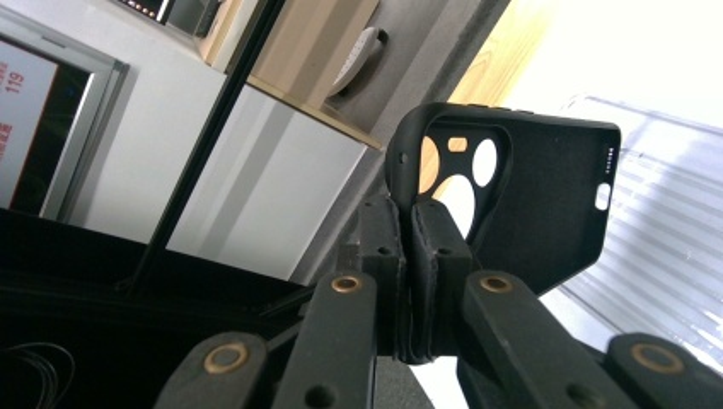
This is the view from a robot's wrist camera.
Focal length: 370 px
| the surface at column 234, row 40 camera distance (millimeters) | 1115 |
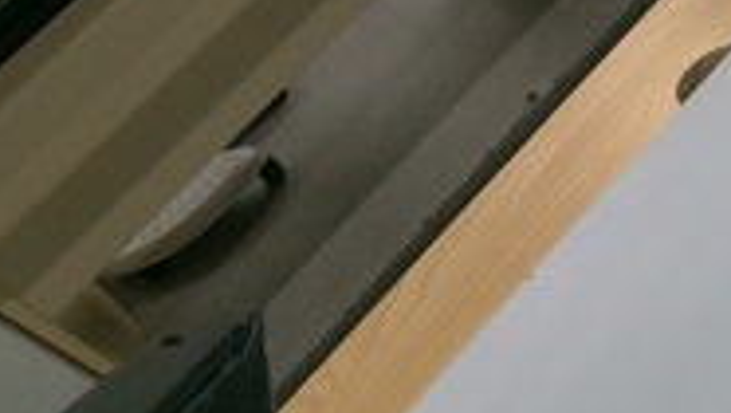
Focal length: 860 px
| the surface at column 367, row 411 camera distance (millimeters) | 406 |
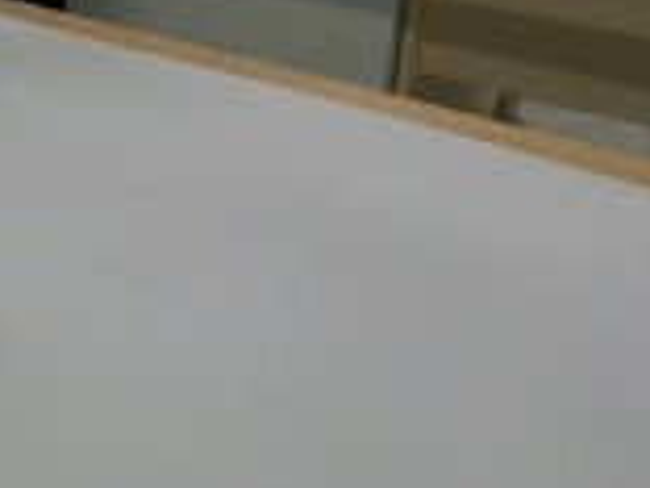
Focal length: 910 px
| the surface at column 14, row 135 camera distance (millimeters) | 415 |
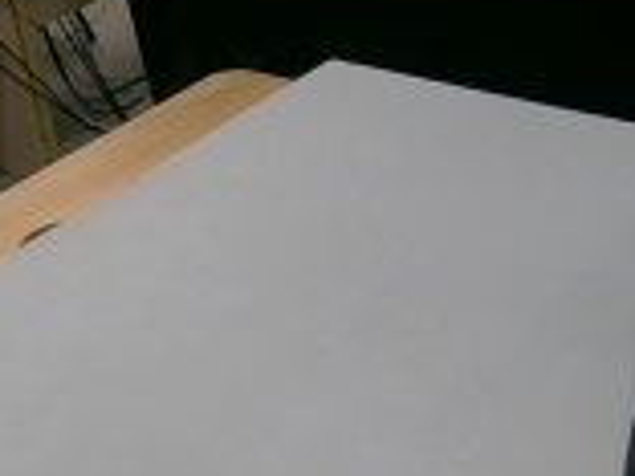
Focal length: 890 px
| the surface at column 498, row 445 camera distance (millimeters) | 347 |
